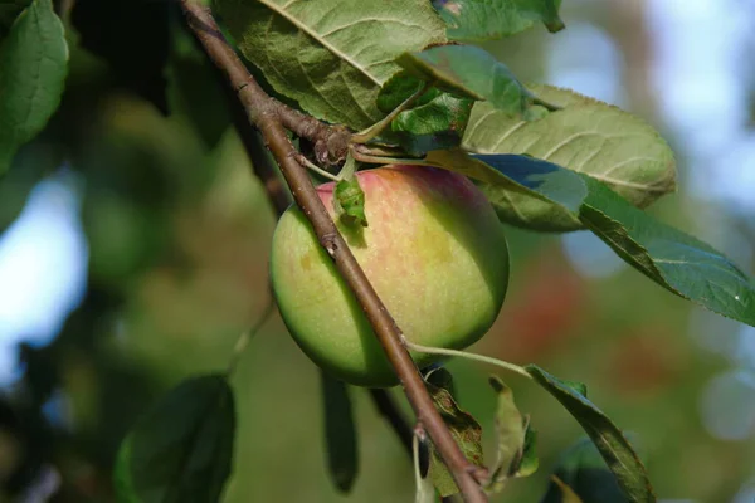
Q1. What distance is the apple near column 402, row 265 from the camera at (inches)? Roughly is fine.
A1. 14 inches

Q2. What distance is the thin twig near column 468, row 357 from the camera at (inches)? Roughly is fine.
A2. 14 inches

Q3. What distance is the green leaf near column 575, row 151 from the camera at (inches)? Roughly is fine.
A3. 16 inches

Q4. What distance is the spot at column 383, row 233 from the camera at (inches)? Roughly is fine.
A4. 14 inches

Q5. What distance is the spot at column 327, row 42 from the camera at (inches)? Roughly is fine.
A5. 15 inches

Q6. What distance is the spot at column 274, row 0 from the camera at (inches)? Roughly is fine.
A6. 15 inches

